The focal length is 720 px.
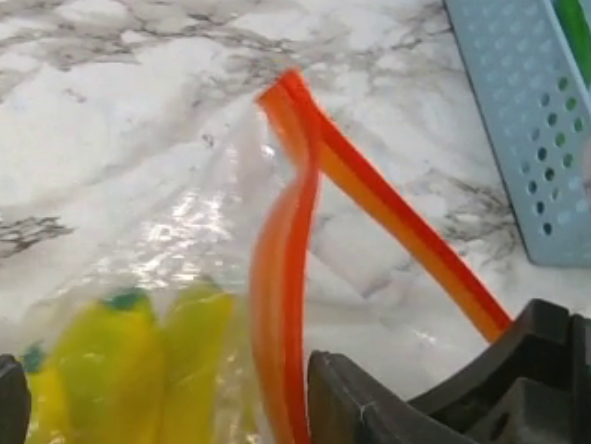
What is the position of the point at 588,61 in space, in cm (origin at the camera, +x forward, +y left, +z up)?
(58.2, -21.7, 11.9)

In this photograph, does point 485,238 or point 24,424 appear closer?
point 24,424

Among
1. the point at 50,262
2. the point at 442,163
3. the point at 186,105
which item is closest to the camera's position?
the point at 50,262

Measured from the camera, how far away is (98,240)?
1.164ft

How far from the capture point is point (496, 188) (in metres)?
0.505

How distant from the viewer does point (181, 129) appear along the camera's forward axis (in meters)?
0.412

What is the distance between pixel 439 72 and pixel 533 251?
0.145 metres

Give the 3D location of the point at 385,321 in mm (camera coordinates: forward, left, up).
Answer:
(412, -50, -56)

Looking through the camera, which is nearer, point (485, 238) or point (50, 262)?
point (50, 262)

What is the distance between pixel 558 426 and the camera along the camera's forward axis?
15.8 cm

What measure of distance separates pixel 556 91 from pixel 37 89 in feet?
1.010

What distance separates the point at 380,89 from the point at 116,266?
0.769ft

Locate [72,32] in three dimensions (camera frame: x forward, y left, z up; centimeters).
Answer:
(41.0, 12.8, 10.9)

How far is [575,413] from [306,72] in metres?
0.347

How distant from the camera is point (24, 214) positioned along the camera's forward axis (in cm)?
34.3

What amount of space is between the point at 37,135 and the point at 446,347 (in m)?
0.255

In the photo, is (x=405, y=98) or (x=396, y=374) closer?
(x=396, y=374)

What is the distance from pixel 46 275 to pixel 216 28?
20.6 cm

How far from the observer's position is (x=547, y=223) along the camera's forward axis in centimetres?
47.3

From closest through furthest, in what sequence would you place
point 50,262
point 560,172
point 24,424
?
point 24,424, point 50,262, point 560,172

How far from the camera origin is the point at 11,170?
35.2cm

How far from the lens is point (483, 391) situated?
0.659ft

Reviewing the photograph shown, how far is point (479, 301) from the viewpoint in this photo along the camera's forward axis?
0.232m
